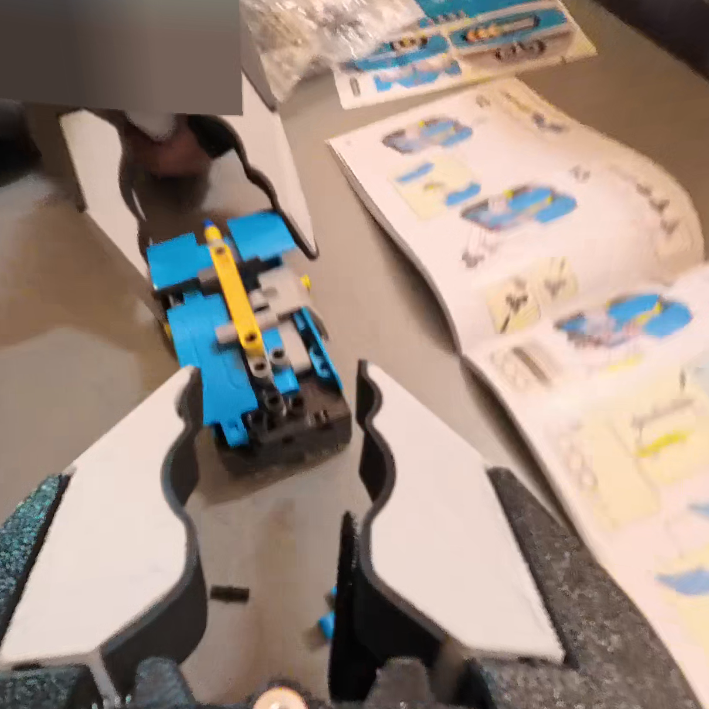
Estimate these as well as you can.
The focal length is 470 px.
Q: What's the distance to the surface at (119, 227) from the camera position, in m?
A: 0.213 meters.
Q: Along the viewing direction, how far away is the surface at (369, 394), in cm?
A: 12.4 centimeters.
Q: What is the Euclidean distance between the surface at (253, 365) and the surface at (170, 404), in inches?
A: 2.8 inches.
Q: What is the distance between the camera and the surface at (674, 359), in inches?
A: 8.8 inches.
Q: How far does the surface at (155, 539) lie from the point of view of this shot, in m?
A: 0.070 meters.
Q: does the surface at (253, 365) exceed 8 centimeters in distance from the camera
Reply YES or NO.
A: YES.
